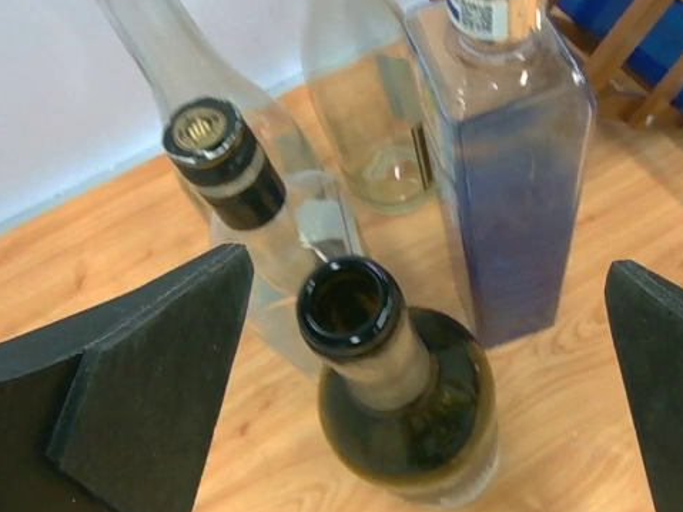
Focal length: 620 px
Is the dark green bottle @ 407,407 the wrong answer to 'which is more to the right in this image, the dark green bottle @ 407,407 or the black-capped bottle @ 281,211?'
A: yes B: no
B: no

In pixel coordinates, is x of the blue bottle @ 508,104 minus x of the black-capped bottle @ 281,211 negative or positive?
A: negative B: positive
B: positive

To tow the blue bottle @ 508,104 toward the nearer side edge of the picture, do you pull it left?
A: no B: yes
A: no

